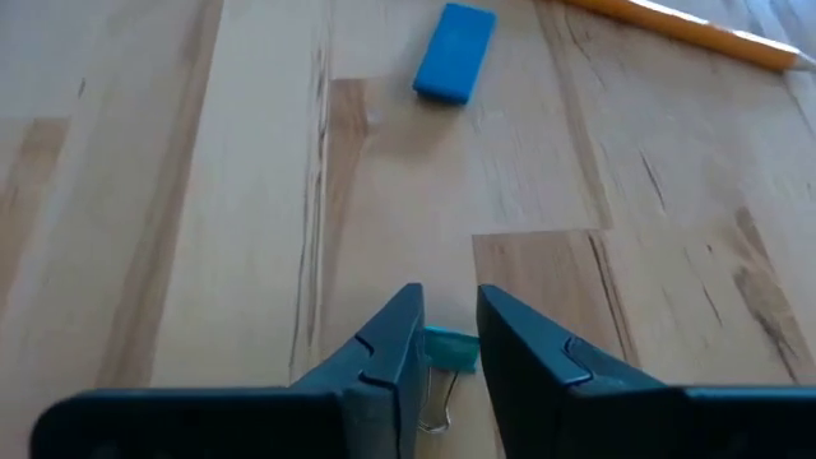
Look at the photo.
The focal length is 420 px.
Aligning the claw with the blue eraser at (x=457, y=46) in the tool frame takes 0.4cm right and 6.5cm up.
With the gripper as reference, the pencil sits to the right.
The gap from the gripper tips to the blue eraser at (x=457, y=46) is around 8.9cm.
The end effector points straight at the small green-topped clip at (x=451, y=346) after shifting 0.2cm left and 0.8cm down.
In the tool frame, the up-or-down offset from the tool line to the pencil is 6.2cm up.
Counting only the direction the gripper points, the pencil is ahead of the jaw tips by 6.2cm.
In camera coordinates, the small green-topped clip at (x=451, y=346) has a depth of 10.3cm.
